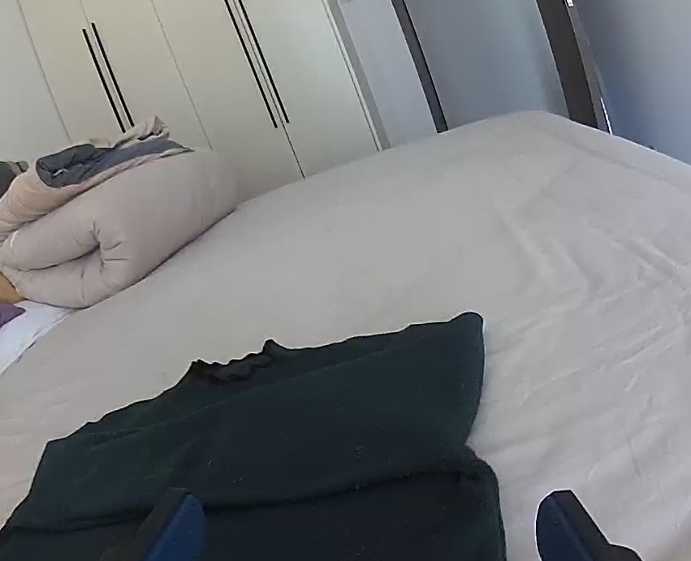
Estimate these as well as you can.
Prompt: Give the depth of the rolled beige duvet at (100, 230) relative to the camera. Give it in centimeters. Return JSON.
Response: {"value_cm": 127.8}

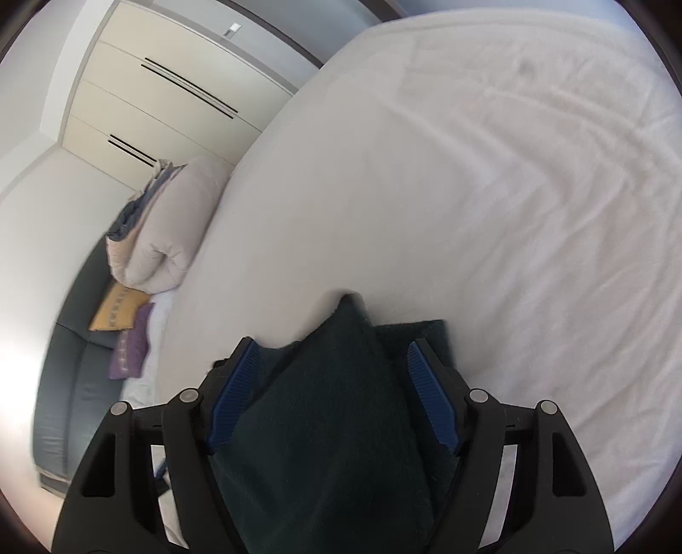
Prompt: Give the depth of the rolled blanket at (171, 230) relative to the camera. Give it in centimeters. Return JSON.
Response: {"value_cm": 98.7}

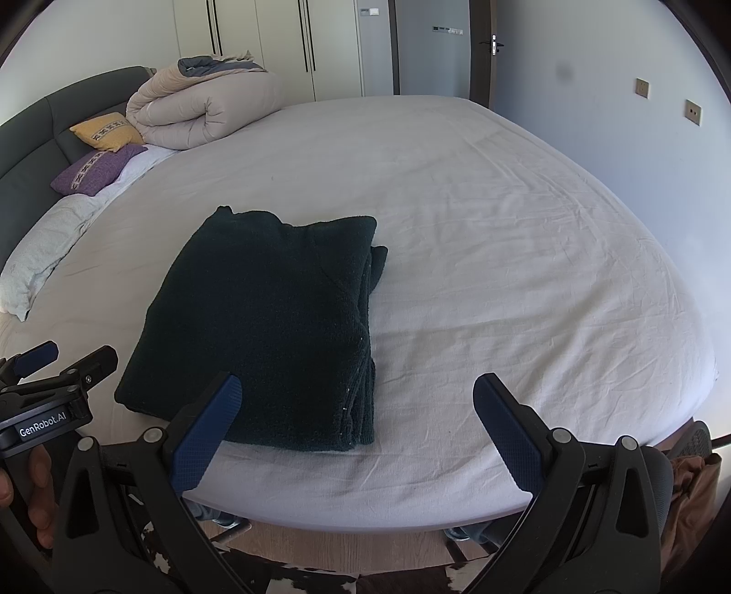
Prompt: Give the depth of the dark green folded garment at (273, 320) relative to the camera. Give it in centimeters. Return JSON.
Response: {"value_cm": 25.9}

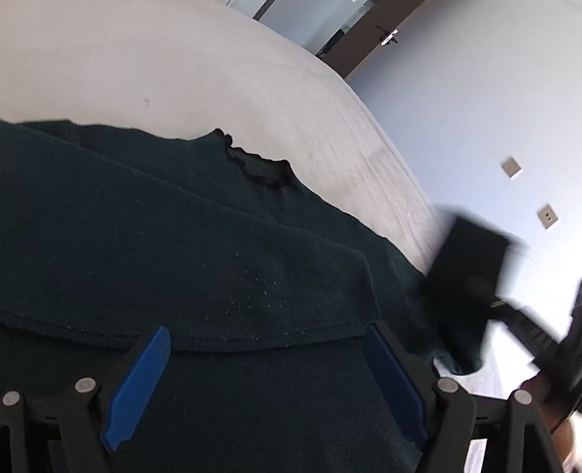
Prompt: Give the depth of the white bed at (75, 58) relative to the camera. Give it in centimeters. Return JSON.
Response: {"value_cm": 24.5}

